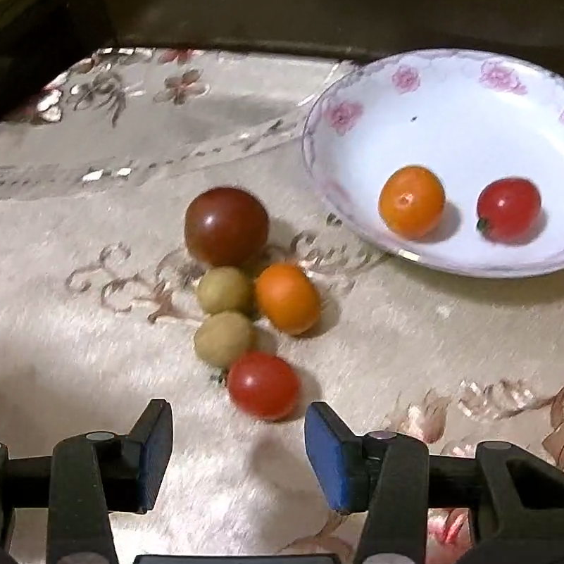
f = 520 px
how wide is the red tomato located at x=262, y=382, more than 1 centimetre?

yep

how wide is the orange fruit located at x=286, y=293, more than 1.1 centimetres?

yep

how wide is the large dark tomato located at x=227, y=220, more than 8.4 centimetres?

nope

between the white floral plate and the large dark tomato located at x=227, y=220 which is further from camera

the white floral plate

